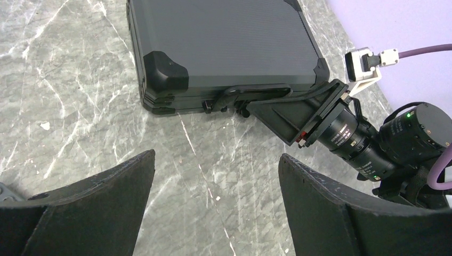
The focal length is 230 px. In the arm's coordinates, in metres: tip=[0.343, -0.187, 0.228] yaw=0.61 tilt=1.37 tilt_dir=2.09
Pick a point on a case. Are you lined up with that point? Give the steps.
Case: at (214, 45)
Where the gripper would land if lowered straight down: (163, 203)
Offset right in the picture ≈ 0.029 m
Offset up in the picture ≈ 0.208 m
Picture right, in the arm's axes = (cos(yaw), sin(yaw)) = (cos(0.61), sin(0.61)) = (0.820, 0.573)
Picture up, in the arm's axes = (-sin(yaw), cos(yaw)) = (-0.573, 0.820)
Move = offset right × picture right + offset up × picture up = 0.029 × (0.820, 0.573) + 0.208 × (-0.573, 0.820) = (-0.095, 0.187) m
Goal = tip + move = (0.343, -0.187) + (-0.095, 0.187) = (0.248, 0.000) m
Length of the move = √((-0.095)² + 0.187²) = 0.210 m
Lined up (within 0.02 m)? 0.210 ≥ 0.02, so no
